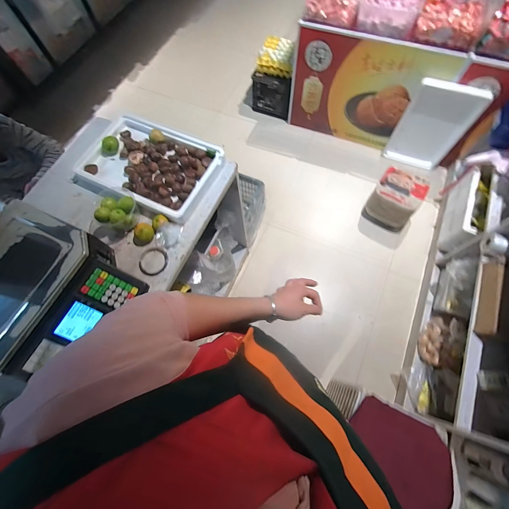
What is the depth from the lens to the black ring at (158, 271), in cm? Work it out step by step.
Edges: (138, 261), (168, 261)
True size across the line of sight ≈ 9.1 cm
Size in the image = 168 - 138 = 30 px
Focal length ≈ 260 px
Distance = focal length × true size / size in the image = 260 × 9.1 / 30 = 78.9 cm
